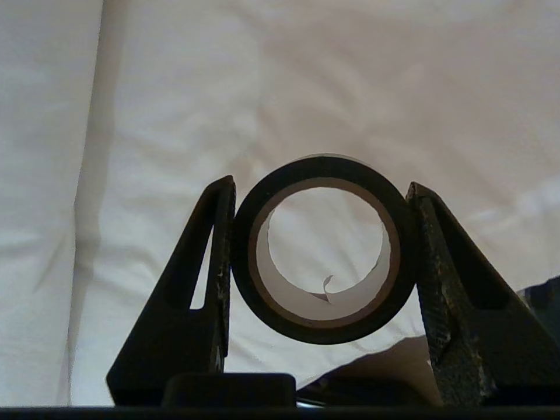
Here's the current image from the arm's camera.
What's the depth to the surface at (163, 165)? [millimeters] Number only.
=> 243
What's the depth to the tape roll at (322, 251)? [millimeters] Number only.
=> 219
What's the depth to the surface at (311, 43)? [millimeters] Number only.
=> 206
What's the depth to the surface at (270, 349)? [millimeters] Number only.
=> 245
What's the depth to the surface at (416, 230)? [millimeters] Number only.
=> 87
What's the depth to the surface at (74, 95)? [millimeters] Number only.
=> 216
